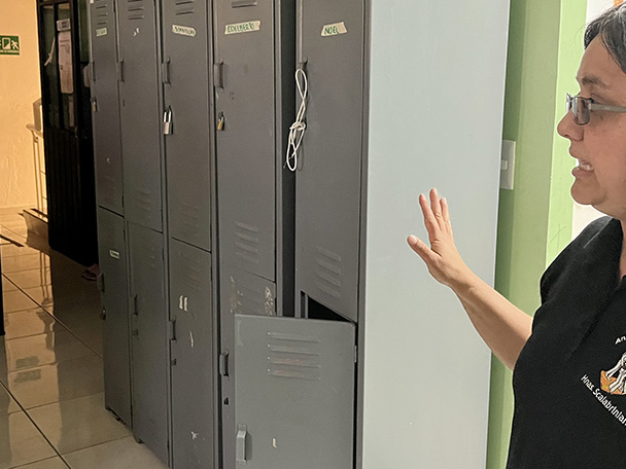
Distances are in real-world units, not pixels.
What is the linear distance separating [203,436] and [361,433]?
104 cm

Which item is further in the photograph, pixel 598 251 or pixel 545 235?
pixel 545 235

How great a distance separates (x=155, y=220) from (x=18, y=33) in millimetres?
6538

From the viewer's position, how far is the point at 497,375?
7.44 feet

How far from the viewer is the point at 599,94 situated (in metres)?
0.99

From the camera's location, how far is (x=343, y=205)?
6.56 ft

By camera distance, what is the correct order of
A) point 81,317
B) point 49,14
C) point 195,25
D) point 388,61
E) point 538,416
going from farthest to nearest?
1. point 49,14
2. point 81,317
3. point 195,25
4. point 388,61
5. point 538,416

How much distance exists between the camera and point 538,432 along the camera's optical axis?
1.08 m

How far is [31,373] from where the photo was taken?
13.8 ft

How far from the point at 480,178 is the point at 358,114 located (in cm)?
42

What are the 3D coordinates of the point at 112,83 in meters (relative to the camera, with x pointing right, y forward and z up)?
(-0.86, 3.27, 0.65)

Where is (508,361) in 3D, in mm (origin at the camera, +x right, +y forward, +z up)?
(356, 1381, -232)

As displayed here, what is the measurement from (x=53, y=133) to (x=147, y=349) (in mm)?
4261

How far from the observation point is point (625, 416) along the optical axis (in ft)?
3.07

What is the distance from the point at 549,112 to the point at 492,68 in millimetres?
197

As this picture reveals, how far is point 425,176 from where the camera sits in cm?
197

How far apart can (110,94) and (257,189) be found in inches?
50.2

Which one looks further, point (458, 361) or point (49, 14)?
point (49, 14)

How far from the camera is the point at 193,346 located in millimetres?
2874

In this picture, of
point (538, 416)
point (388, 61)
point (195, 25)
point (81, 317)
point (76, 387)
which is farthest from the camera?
point (81, 317)

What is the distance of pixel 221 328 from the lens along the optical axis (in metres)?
2.67

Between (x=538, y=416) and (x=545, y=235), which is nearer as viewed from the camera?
(x=538, y=416)

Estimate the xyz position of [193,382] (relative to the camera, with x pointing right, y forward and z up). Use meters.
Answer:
(-0.45, 2.90, -0.56)
